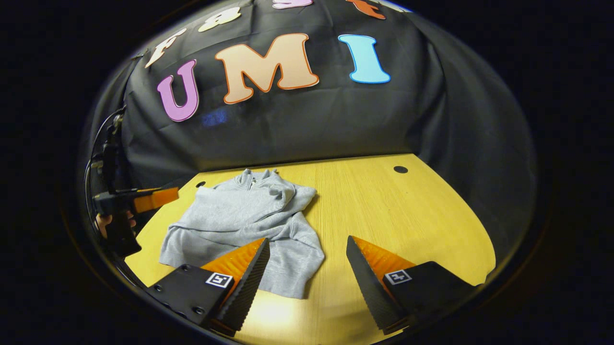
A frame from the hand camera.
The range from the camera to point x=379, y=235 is 279 millimetres.
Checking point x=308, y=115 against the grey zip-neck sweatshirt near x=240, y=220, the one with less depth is the grey zip-neck sweatshirt near x=240, y=220.
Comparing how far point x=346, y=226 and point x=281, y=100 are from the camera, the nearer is point x=346, y=226.
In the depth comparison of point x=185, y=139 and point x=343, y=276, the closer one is point x=343, y=276.
